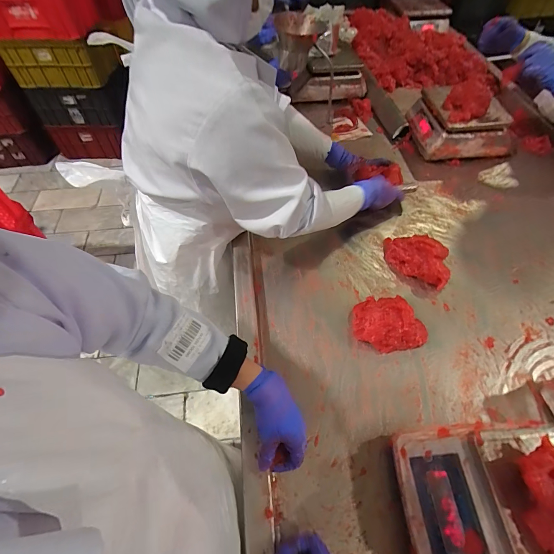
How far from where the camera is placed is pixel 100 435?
0.184 m

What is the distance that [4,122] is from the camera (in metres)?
2.063

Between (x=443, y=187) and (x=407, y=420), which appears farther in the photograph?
(x=443, y=187)

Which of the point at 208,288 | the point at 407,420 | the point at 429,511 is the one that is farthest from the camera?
the point at 208,288

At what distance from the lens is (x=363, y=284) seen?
0.676 metres

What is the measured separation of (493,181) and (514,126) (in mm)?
260

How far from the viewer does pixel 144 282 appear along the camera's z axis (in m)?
0.380

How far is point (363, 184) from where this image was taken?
27.14 inches

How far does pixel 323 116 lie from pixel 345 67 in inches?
6.43

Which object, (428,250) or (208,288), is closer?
(428,250)

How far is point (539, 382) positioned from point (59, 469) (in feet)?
2.408

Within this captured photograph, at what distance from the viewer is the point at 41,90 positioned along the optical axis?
1985 millimetres

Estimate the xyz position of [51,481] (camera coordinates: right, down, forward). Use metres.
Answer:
(-0.106, 0.096, 0.145)

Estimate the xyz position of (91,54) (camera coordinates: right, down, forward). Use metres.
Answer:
(-1.088, -1.301, 1.803)

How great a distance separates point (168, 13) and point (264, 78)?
180 millimetres

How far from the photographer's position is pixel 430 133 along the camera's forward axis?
0.896 meters

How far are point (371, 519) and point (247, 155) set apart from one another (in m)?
0.569

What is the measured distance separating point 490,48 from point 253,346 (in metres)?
1.173

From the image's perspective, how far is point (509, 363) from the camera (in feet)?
1.957

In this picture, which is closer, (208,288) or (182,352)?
(182,352)

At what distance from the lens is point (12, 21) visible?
176.4 centimetres

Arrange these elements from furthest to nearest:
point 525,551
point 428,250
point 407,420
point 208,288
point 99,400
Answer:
1. point 208,288
2. point 428,250
3. point 407,420
4. point 525,551
5. point 99,400

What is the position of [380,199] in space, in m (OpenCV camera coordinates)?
(0.248, -0.186, 0.739)
